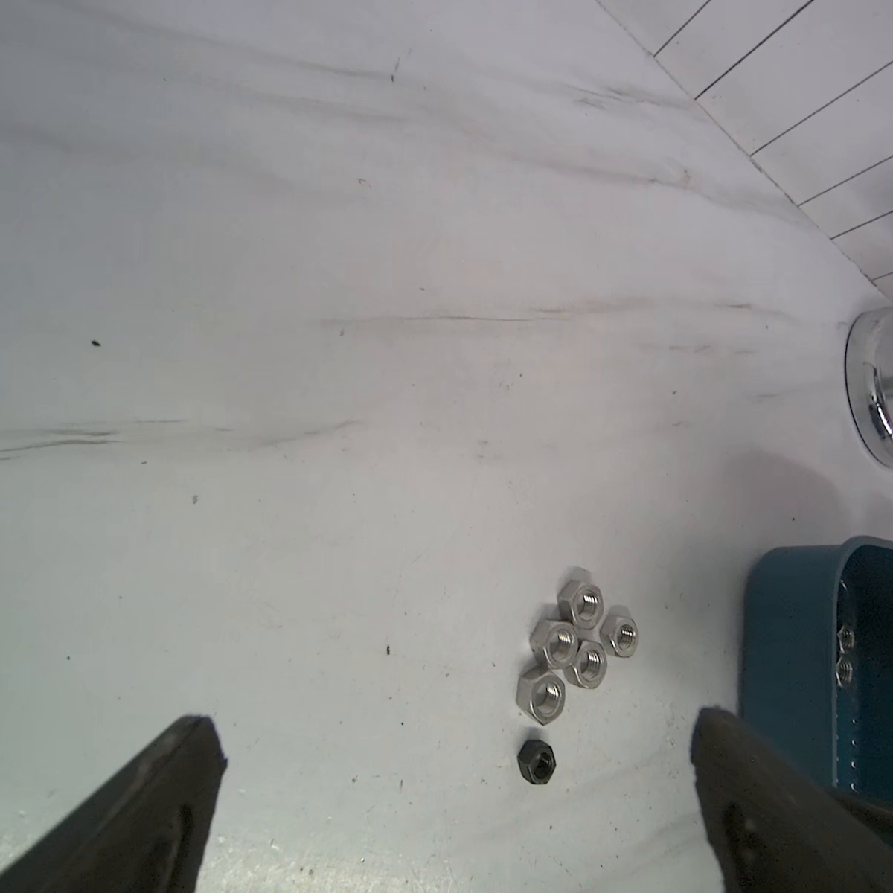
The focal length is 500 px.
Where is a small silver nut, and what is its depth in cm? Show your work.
Pixel: (542, 690)
Edge pixels: (521, 676), (562, 711)
Span in the image = √((562 - 521)² + (711 - 676)²) = 54 px
True span ≈ 3.1 cm
Depth = focal length × true span / span in the image = 500 × 3.1 / 54 = 28.7 cm
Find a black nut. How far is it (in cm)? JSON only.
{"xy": [537, 754], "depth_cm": 26.8}
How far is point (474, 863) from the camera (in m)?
0.255
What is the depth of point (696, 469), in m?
0.361
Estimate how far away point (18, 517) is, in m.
0.185
